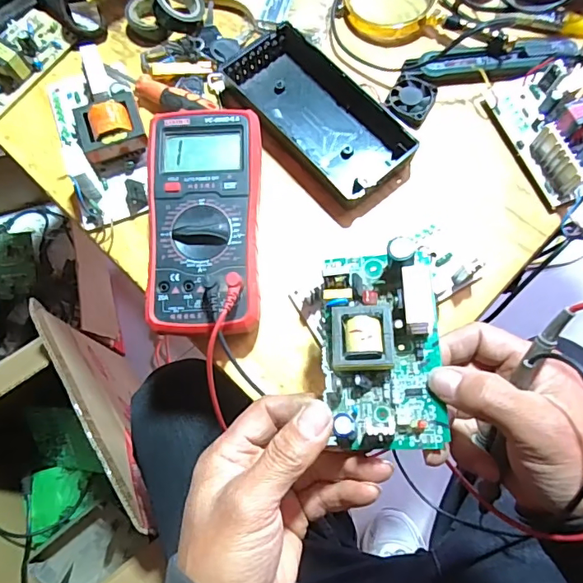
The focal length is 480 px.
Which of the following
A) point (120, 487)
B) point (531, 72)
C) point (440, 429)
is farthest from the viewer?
point (120, 487)

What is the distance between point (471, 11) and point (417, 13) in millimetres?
56

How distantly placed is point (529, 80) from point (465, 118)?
0.218 ft

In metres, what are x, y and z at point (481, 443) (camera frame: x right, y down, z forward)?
(0.120, 0.096, 0.305)

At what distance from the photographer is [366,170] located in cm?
42.7

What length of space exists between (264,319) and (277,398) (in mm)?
110

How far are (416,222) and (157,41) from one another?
31.7 cm

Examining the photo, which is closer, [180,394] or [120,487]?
[180,394]

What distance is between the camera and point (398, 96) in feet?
1.461

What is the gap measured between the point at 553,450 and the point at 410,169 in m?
0.272

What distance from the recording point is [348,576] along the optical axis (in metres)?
0.442

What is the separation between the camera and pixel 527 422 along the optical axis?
9.62 inches

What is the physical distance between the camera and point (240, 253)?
1.224 ft

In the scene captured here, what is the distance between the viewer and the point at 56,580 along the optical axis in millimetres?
692

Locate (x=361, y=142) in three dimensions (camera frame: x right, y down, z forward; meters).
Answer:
(0.064, -0.136, 0.443)

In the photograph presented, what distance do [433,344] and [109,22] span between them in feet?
1.508

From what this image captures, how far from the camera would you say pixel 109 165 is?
1.448 feet

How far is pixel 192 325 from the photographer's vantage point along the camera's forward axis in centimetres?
36.5

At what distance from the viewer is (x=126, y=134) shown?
1.369 feet

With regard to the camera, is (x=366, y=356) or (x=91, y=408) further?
(x=91, y=408)

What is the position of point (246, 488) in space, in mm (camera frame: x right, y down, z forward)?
(-23, 100, 244)

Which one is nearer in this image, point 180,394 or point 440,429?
point 440,429

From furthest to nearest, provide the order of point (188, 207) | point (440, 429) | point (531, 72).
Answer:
point (531, 72), point (188, 207), point (440, 429)
